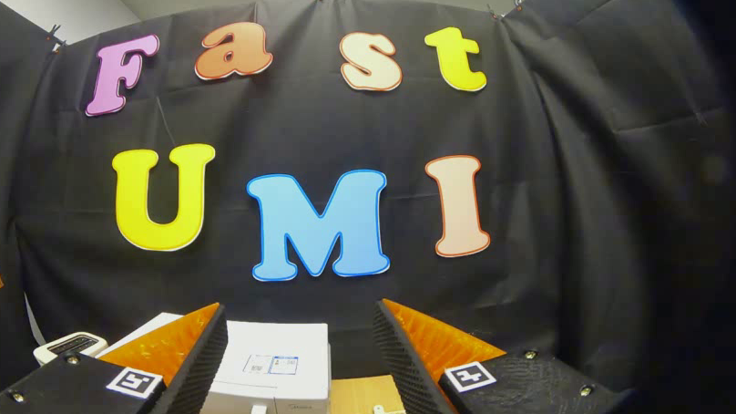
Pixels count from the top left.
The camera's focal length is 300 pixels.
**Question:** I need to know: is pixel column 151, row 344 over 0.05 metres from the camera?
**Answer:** yes

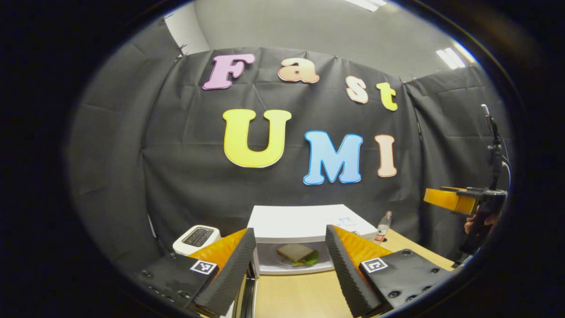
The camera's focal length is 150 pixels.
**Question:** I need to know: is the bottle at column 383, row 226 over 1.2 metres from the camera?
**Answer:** no

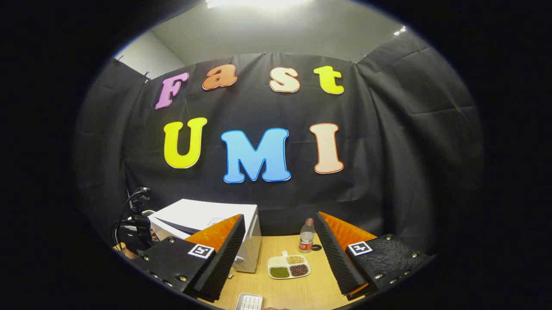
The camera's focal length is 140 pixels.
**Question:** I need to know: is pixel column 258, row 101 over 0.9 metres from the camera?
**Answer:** no

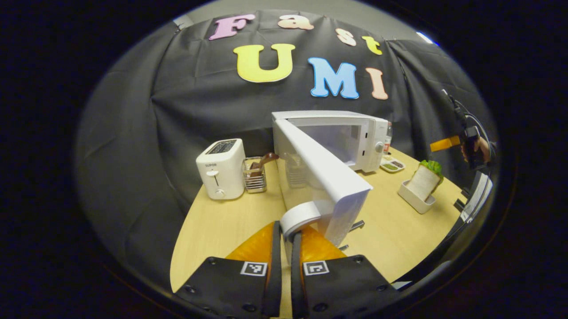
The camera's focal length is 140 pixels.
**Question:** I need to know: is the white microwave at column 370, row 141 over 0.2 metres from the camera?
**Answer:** yes

